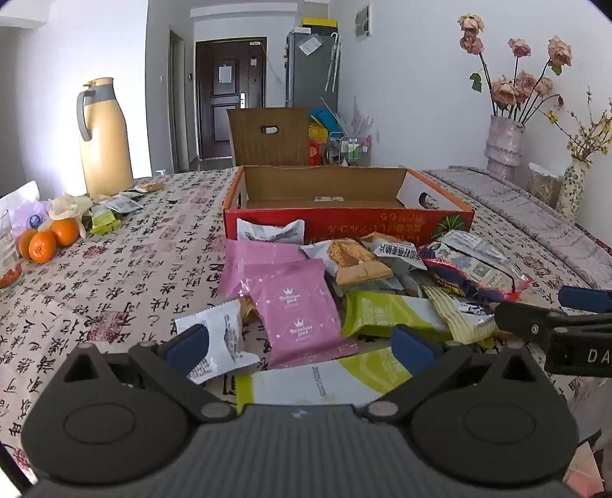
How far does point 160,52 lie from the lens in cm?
226.6

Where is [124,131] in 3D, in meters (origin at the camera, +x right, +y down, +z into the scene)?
(-0.449, -0.316, 0.575)

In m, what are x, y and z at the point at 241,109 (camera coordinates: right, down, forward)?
(-0.268, -0.667, 1.163)

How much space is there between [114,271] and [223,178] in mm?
429

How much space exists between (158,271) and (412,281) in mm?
294

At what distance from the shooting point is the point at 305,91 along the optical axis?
109.14 inches

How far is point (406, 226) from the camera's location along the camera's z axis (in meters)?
0.334

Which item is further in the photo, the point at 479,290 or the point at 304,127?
the point at 304,127

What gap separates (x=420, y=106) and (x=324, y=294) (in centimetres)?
154.1

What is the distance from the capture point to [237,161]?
3.961ft

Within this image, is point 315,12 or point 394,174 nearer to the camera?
point 394,174

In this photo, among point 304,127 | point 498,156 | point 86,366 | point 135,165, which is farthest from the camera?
point 135,165

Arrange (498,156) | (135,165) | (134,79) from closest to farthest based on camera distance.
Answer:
(498,156) → (134,79) → (135,165)

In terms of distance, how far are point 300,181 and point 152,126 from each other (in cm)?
272.4

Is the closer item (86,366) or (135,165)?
(86,366)

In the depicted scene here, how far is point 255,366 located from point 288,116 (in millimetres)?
1295

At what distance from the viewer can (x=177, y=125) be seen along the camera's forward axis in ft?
11.248

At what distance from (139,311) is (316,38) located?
10.741 feet

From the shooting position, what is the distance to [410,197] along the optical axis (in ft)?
1.651

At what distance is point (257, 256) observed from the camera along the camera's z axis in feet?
0.910

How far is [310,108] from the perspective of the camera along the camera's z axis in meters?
2.872

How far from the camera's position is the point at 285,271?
0.803 ft

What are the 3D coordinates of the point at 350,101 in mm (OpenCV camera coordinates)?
(480, -1503, 2470)
